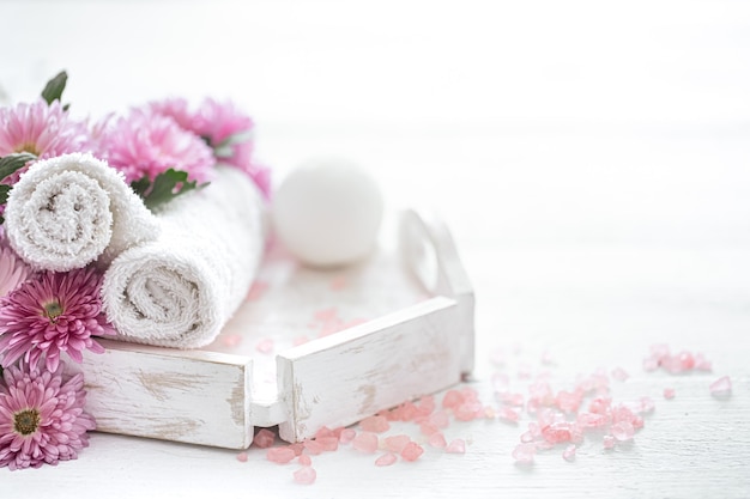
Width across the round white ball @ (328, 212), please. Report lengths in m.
About 0.075 metres
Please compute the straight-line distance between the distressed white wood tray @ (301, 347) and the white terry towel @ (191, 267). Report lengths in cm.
About 7.7 centimetres
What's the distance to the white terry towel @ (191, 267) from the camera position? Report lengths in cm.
About 81.7 centimetres
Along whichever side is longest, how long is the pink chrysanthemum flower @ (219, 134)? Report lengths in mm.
About 84 millimetres
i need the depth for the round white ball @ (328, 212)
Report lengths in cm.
About 101.6 centimetres
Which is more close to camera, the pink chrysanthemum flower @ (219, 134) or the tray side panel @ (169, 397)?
The tray side panel
